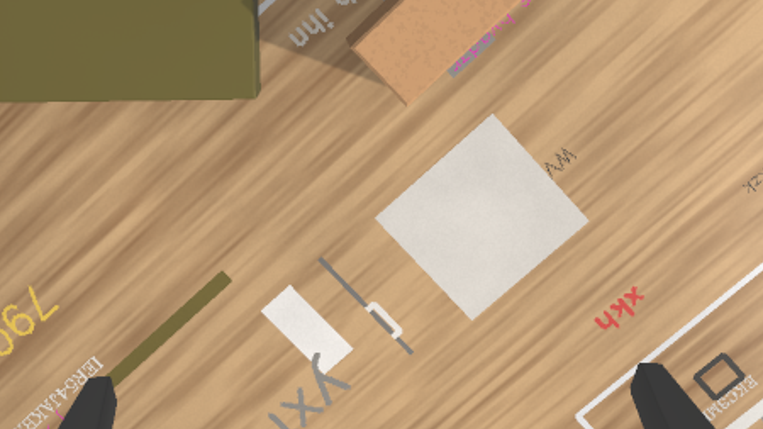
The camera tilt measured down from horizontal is 74 deg.
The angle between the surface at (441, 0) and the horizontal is 0 deg.
